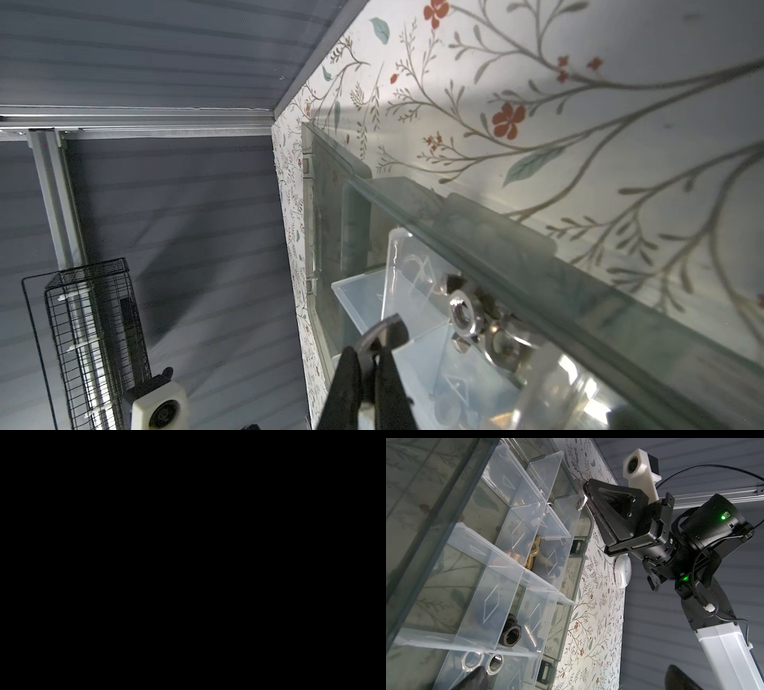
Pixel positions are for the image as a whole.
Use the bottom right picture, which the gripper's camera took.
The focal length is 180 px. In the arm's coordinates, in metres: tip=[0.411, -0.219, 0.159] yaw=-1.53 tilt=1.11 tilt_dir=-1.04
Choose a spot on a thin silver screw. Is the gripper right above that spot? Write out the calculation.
Thin silver screw: at (529, 635)
Where the gripper would land: (474, 644)
Gap right in the image: about 0.078 m
Gap up in the image: about -0.021 m, ignoring height (the point only appears above the landing spot because of the viewpoint)
Image right, in the arm's axes = (cos(yaw), sin(yaw)) = (cos(-1.53), sin(-1.53)) = (0.041, -0.999)
Image up, in the arm's axes = (-sin(yaw), cos(yaw)) = (0.999, 0.041)
Move = gap right * image right + gap up * image up = 0.078 * (0.041, -0.999) + (-0.021) * (0.999, 0.041) = (-0.018, -0.079) m
Goal = tip + move = (0.411, -0.219) + (-0.018, -0.079) = (0.393, -0.298) m
Length of the move = sqrt((-0.018)^2 + (-0.079)^2) = 0.081 m
Lined up (within 0.02 m)? 0.081 >= 0.02, so no
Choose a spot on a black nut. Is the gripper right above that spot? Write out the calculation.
Black nut: at (511, 634)
Where the gripper would land: (474, 644)
Gap right in the image: about 0.064 m
Gap up in the image: about -0.019 m, ignoring height (the point only appears above the landing spot because of the viewpoint)
Image right, in the arm's axes = (cos(yaw), sin(yaw)) = (cos(-1.53), sin(-1.53)) = (0.041, -0.999)
Image up, in the arm's axes = (-sin(yaw), cos(yaw)) = (0.999, 0.041)
Move = gap right * image right + gap up * image up = 0.064 * (0.041, -0.999) + (-0.019) * (0.999, 0.041) = (-0.016, -0.065) m
Goal = tip + move = (0.411, -0.219) + (-0.016, -0.065) = (0.395, -0.284) m
Length of the move = sqrt((-0.016)^2 + (-0.065)^2) = 0.067 m
Lined up (within 0.02 m)? 0.067 >= 0.02, so no
